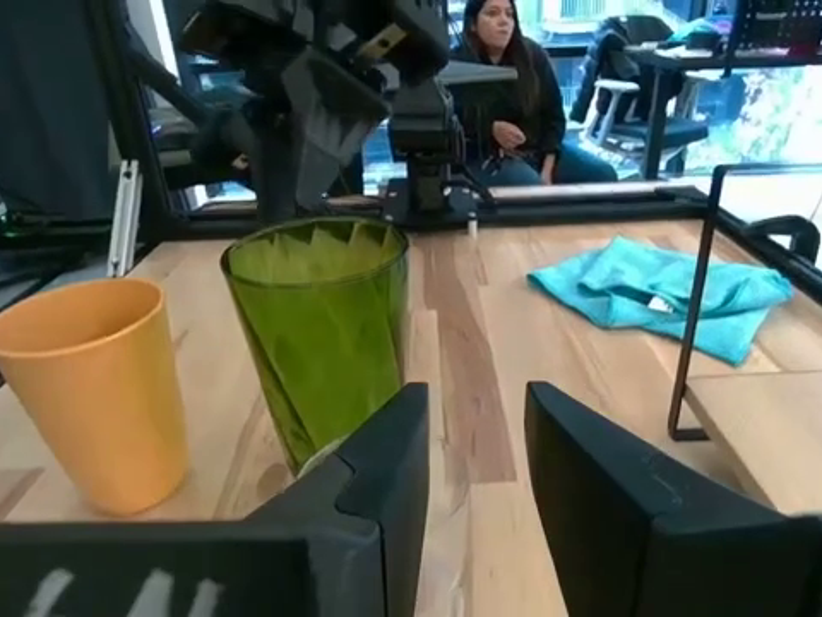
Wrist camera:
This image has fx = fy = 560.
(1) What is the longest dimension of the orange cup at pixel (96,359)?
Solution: 13.5 cm
